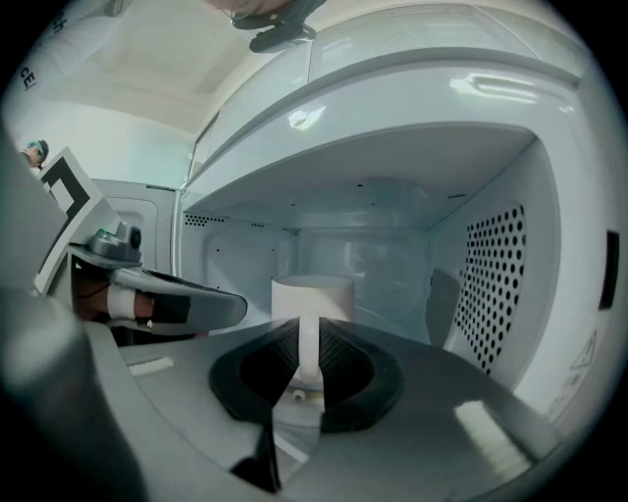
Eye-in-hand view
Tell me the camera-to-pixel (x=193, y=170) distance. 194 cm
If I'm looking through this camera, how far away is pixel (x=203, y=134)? 171 cm
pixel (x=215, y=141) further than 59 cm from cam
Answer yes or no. yes
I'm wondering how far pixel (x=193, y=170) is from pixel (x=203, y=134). 62 cm
